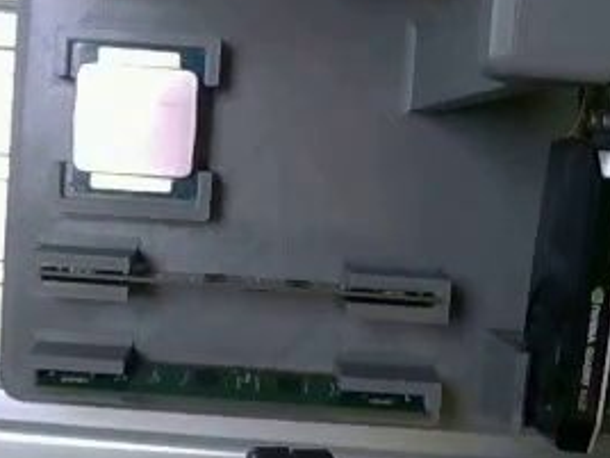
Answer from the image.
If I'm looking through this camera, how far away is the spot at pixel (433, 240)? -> 33 cm
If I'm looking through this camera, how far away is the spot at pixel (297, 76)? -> 33 cm
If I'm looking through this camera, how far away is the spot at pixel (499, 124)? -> 33 cm
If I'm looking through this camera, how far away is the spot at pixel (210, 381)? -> 32 cm
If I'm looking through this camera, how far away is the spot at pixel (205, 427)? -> 34 cm
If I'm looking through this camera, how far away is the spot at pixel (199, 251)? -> 33 cm
